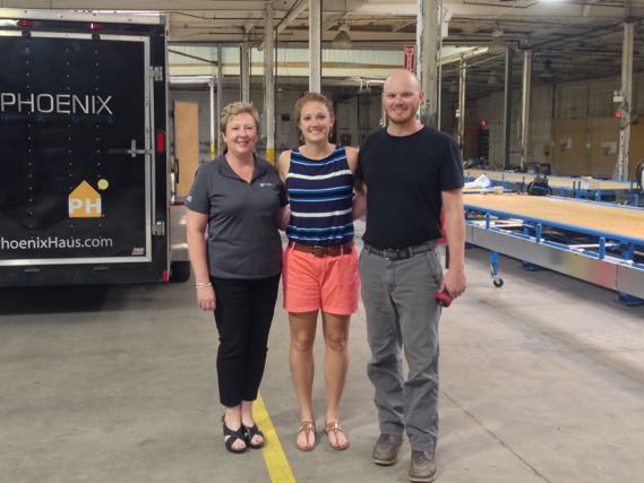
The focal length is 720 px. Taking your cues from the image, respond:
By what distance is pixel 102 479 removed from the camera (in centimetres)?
318

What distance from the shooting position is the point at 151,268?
6.04 meters

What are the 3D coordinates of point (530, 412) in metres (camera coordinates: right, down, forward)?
(1.18, 0.97, 4.07)

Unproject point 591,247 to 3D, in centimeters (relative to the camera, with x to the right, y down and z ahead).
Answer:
(265, 6, 709)

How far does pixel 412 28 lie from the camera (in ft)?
62.5

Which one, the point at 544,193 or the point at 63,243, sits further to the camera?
the point at 544,193

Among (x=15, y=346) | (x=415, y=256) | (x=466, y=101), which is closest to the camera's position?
(x=415, y=256)

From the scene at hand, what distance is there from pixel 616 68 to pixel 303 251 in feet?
91.4

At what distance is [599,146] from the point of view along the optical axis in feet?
93.8

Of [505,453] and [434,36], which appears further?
[434,36]

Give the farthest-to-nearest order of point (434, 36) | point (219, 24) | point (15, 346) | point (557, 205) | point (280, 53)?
point (280, 53) > point (219, 24) > point (557, 205) > point (434, 36) > point (15, 346)

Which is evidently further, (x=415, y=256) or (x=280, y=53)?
(x=280, y=53)

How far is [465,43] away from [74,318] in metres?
16.7

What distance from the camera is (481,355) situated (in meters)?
5.23

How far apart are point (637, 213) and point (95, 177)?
18.5ft

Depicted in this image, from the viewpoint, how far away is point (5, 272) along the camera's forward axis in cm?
576

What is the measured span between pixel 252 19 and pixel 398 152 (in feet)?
51.9

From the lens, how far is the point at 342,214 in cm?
327

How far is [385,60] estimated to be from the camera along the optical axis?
24.8 metres

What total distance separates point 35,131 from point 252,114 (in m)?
2.99

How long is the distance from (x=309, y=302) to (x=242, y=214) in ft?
1.69

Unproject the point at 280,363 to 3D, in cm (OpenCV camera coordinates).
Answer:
(-29, 85, 498)

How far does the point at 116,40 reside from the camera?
5.74 metres
